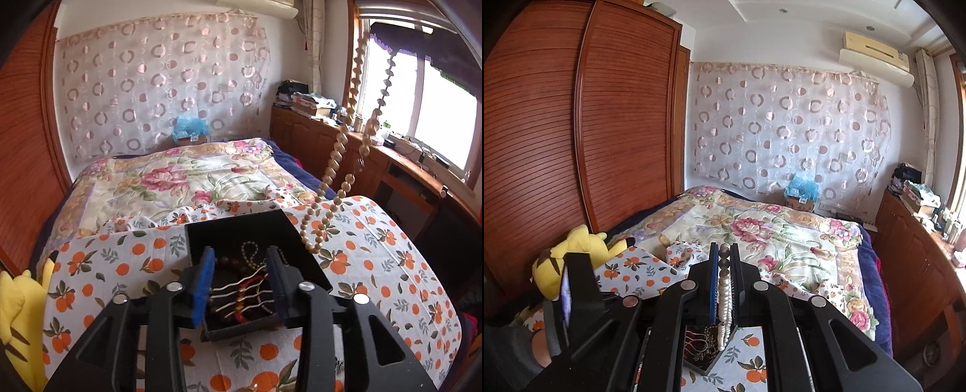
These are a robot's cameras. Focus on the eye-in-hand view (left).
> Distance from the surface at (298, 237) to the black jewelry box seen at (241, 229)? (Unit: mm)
73
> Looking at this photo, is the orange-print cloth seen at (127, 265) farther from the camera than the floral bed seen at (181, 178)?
Nope
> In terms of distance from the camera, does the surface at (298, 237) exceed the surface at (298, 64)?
Nope
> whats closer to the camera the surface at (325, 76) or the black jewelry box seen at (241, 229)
black jewelry box seen at (241, 229)
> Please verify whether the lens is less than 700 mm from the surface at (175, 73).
Nope
